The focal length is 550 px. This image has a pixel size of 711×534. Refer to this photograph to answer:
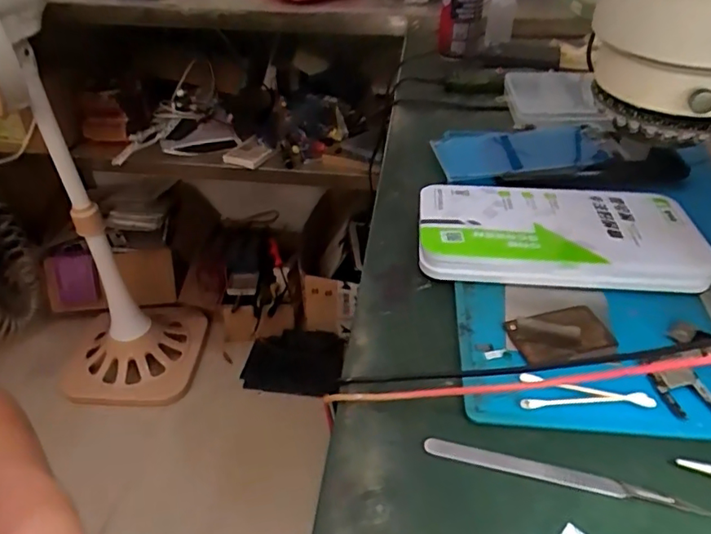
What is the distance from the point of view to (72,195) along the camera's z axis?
1.023 metres

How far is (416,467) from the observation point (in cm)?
28.3

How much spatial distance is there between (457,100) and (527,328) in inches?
13.88

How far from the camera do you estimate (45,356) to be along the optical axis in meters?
1.321

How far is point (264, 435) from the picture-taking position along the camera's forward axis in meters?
1.209

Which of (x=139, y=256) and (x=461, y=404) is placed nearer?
(x=461, y=404)

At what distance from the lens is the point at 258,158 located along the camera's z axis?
97.8 cm

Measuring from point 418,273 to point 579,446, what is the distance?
15.7 cm

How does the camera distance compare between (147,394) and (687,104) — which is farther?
(147,394)

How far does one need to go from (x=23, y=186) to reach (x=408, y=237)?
1008 mm

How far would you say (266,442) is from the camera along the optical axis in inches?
47.41

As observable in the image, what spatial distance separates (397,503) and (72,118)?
1.065 m

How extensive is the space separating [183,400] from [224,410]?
0.313 feet

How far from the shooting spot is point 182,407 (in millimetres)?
1227

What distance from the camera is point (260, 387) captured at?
124.9cm

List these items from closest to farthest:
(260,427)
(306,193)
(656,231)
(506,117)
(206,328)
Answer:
(656,231) < (506,117) < (260,427) < (206,328) < (306,193)

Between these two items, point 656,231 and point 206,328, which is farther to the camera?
point 206,328

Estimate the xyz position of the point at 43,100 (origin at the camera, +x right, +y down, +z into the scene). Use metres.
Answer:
(-0.499, -0.265, 0.882)

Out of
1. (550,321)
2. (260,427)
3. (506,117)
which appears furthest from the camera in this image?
(260,427)

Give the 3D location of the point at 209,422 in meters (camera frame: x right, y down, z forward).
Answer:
(-0.321, 0.342, 1.214)

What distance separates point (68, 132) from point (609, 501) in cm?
115.6

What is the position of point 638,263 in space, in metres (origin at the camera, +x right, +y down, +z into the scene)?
(0.188, -0.002, 0.369)

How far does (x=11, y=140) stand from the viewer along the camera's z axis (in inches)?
39.04
